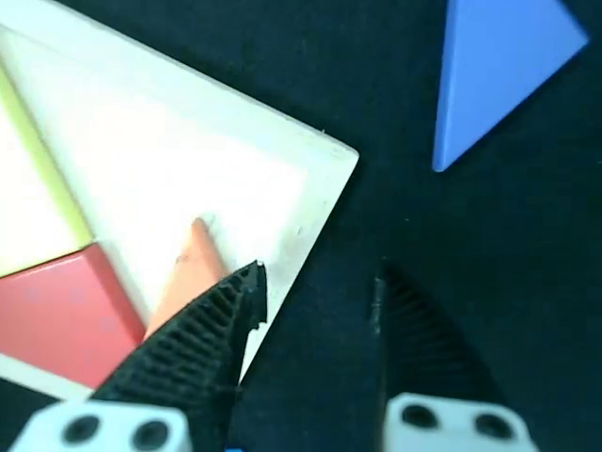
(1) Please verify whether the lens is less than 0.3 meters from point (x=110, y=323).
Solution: yes
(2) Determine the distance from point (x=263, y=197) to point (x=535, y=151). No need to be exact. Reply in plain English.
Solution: The distance is about 0.08 meters.
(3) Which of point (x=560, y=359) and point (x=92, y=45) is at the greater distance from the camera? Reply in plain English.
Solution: My answer is point (x=560, y=359).
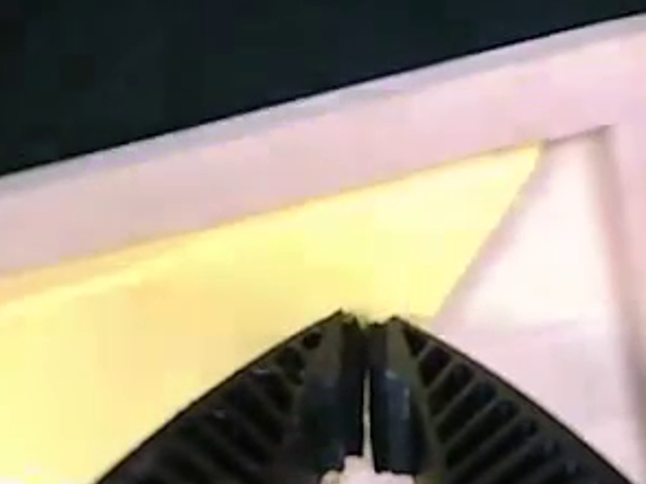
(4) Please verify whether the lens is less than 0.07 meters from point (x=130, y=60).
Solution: no
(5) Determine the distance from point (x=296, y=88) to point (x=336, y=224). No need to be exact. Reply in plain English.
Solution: The distance is about 0.02 meters.
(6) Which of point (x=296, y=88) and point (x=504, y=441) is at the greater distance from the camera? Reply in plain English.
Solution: My answer is point (x=296, y=88).
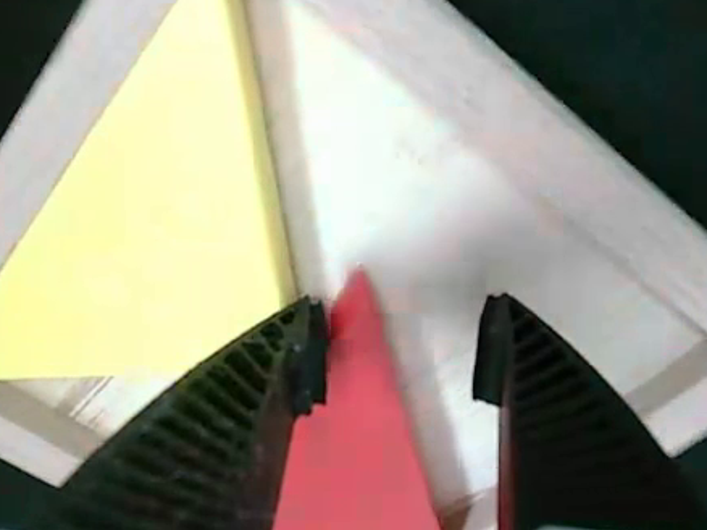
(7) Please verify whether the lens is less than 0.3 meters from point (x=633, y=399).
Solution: yes
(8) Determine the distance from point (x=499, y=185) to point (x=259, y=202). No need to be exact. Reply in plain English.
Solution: The distance is about 0.04 meters.
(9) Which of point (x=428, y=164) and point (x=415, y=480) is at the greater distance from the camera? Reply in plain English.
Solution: My answer is point (x=415, y=480).
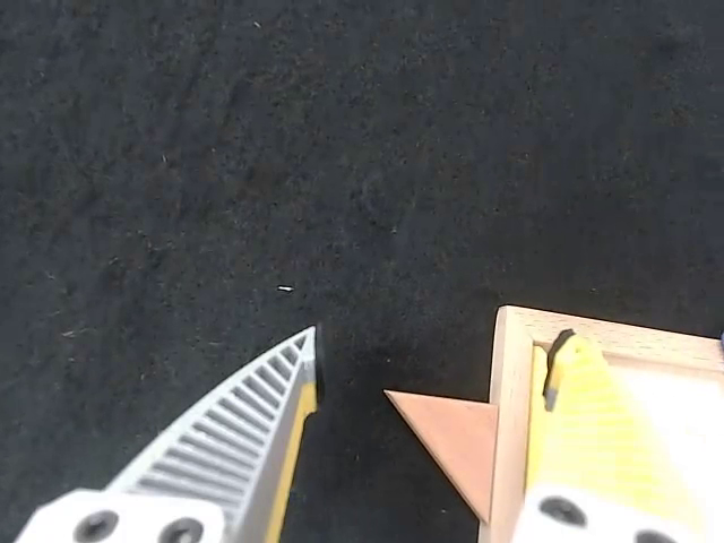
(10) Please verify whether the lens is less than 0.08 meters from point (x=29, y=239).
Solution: no
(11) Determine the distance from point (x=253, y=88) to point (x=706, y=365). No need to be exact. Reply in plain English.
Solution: The distance is about 0.17 meters.
